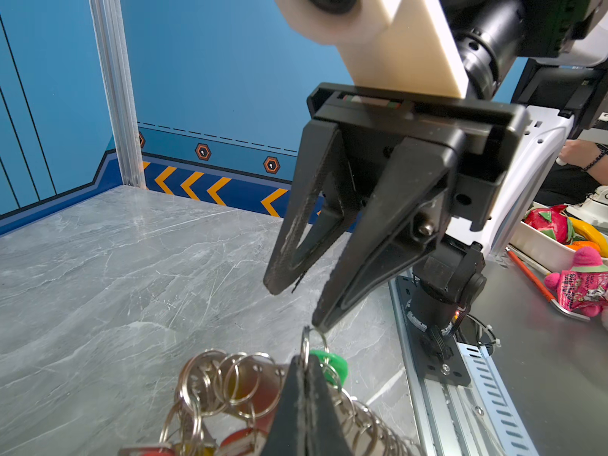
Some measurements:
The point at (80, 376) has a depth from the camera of 28.7 cm.
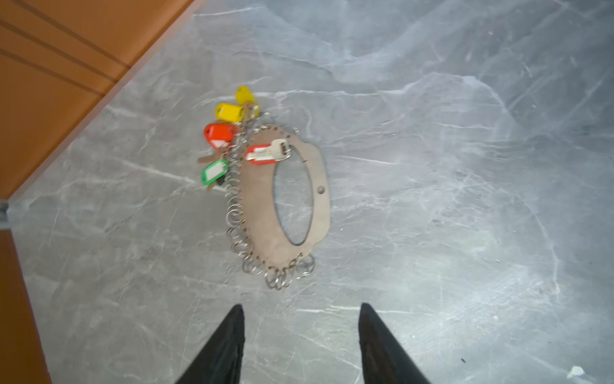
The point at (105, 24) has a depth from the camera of 33.2 cm.
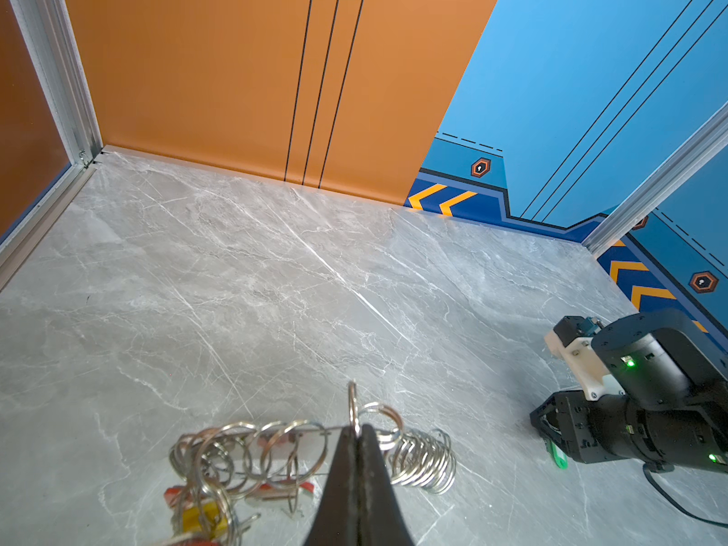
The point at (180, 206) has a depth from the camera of 47.5 cm.
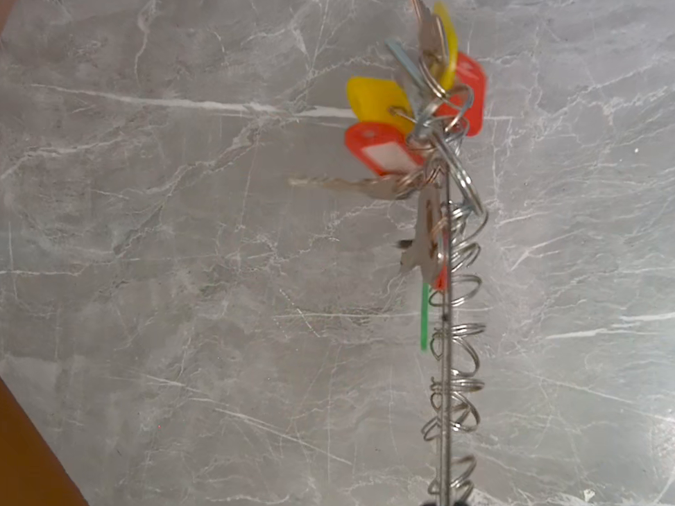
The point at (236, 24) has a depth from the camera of 31.7 cm.
